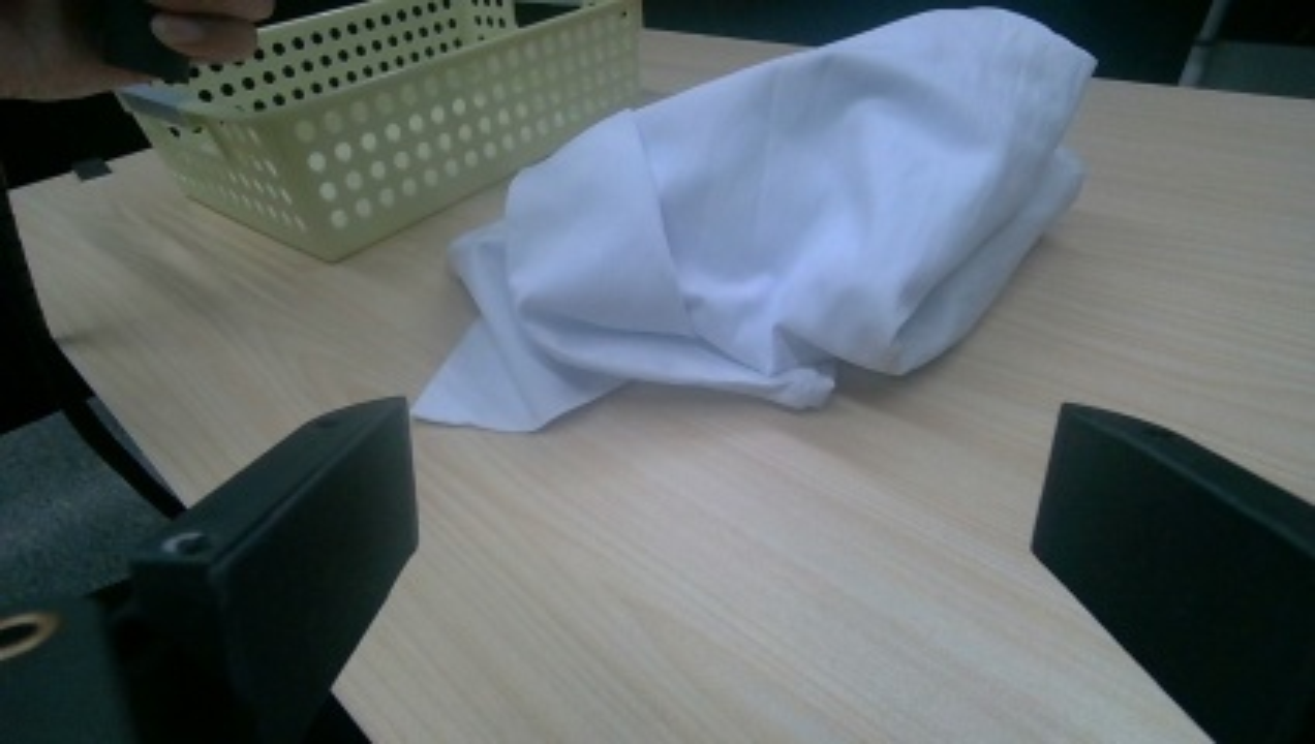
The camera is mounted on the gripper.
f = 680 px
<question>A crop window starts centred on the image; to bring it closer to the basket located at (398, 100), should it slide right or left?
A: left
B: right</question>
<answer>A: left</answer>
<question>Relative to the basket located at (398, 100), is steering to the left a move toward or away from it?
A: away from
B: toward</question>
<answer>B: toward</answer>
